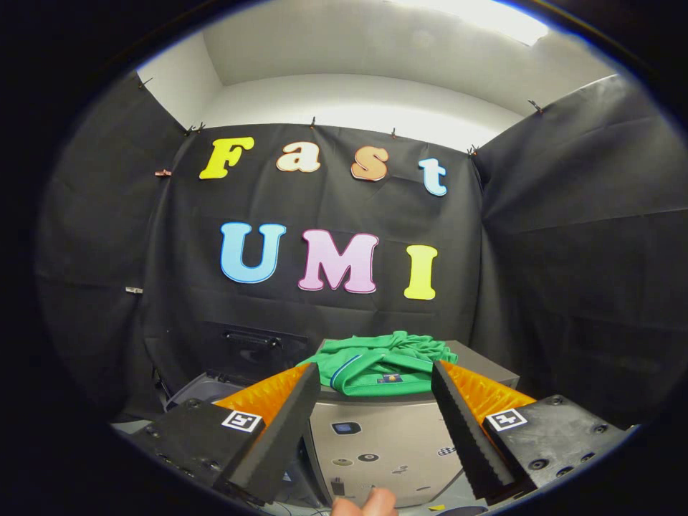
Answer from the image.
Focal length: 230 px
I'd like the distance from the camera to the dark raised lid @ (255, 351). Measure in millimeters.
597 mm
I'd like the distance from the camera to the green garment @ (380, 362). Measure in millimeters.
357 mm
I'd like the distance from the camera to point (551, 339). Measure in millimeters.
574 mm
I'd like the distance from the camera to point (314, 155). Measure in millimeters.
1150 mm
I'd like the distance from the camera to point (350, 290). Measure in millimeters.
1051 mm
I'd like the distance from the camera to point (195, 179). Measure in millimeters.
1040 mm
